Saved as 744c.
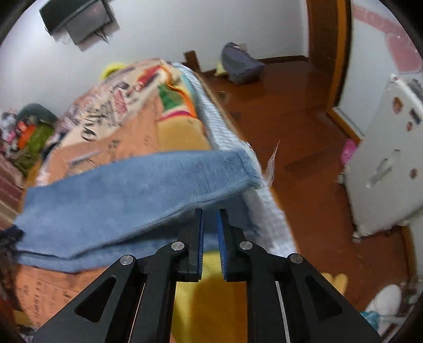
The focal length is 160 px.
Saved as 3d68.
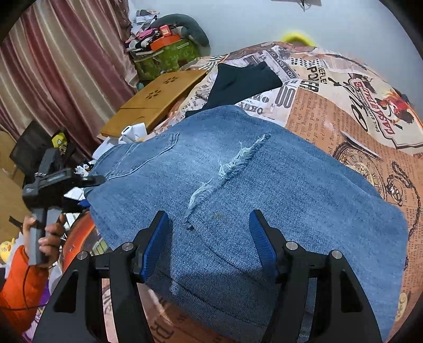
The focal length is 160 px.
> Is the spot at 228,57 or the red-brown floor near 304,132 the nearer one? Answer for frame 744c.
the red-brown floor near 304,132
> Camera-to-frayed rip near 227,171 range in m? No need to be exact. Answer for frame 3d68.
0.14 metres
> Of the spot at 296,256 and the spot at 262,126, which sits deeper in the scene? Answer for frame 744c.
the spot at 262,126
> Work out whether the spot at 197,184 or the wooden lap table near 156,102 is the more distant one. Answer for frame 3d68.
the wooden lap table near 156,102
